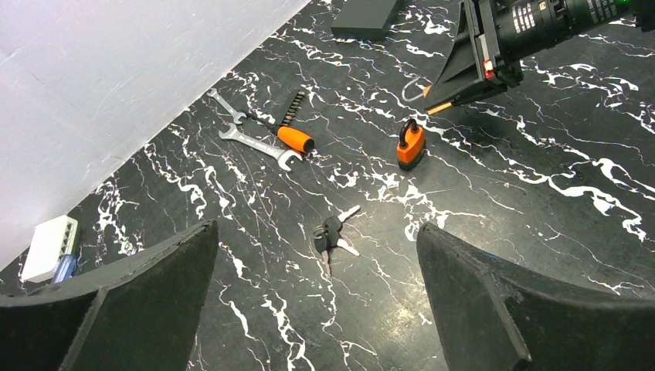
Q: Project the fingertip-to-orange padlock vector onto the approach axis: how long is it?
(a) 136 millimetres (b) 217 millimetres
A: b
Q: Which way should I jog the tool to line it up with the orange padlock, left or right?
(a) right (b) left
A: a
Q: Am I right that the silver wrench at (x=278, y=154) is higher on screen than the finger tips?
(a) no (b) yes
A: b
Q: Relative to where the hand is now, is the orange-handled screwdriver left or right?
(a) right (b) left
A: b
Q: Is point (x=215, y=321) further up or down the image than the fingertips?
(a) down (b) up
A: a
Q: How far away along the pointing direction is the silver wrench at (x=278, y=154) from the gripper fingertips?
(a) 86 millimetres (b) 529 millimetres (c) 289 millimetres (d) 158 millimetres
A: c
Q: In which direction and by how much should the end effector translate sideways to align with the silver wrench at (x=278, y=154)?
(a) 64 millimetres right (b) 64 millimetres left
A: b
